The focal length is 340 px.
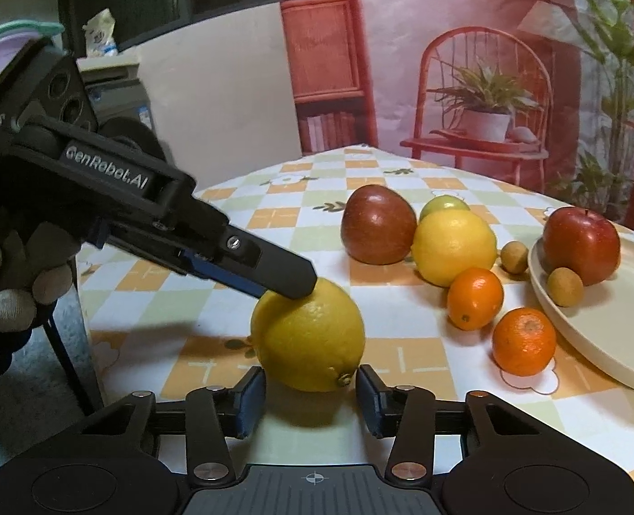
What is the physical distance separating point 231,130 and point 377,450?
1.289 meters

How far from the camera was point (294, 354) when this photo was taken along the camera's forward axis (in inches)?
5.09

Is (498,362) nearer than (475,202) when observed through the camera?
Yes

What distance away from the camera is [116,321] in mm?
241

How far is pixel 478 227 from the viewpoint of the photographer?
0.211 m

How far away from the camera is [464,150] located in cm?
85.6

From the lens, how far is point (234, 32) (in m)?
1.023

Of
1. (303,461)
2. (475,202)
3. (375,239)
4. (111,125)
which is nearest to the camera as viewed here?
(303,461)

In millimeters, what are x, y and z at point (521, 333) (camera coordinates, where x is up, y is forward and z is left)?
(-37, 149, -107)

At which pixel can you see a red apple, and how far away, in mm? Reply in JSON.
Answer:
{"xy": [378, 225], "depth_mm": 241}

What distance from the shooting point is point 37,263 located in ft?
0.389

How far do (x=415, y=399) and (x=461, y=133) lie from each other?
0.921m

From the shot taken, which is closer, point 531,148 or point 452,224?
point 452,224

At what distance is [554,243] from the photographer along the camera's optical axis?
0.659 feet

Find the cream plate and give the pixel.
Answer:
(605,339)

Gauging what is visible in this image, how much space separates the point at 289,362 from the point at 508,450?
0.093m

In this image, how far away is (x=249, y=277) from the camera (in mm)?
138

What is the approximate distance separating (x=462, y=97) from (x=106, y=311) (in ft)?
3.028

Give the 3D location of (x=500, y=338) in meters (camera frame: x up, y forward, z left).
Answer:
(-0.041, 0.157, -0.098)

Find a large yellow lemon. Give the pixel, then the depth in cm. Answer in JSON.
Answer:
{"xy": [308, 335], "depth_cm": 12.9}
